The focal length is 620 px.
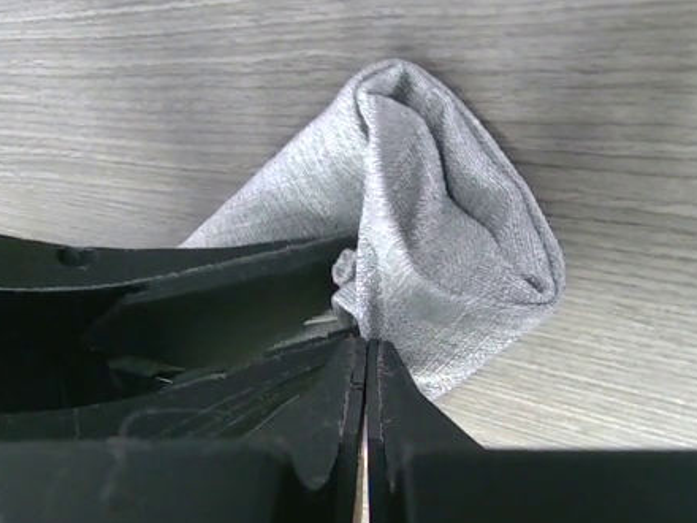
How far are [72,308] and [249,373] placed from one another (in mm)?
47

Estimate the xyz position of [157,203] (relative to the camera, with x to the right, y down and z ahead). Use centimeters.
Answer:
(-7.5, -2.3, 24.7)

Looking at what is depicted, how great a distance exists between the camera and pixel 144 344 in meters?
0.170

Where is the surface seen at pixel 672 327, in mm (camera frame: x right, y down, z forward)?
(82, 17, 152)

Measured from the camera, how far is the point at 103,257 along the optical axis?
6.33 inches

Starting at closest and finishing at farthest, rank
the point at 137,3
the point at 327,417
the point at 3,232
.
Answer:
the point at 327,417 < the point at 137,3 < the point at 3,232

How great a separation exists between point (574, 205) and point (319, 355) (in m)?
0.074

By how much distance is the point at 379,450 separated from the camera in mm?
80

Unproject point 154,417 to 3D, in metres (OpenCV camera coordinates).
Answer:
(-0.041, 0.033, 0.131)

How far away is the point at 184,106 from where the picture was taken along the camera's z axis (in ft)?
0.711

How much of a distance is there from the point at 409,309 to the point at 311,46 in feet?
0.272

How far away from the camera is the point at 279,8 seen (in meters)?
0.179

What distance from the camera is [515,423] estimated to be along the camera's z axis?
0.193 meters

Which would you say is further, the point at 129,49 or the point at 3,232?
the point at 3,232

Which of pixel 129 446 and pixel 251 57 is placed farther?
pixel 251 57

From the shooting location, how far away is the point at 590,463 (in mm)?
33

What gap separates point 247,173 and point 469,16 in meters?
0.094

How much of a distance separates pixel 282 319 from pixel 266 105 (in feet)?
0.220

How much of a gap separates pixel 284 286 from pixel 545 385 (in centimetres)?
8.2

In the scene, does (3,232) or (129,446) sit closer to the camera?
(129,446)

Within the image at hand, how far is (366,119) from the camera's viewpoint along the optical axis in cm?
16.2

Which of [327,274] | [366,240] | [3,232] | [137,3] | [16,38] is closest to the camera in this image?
[366,240]

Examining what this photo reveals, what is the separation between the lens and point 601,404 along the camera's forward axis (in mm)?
173
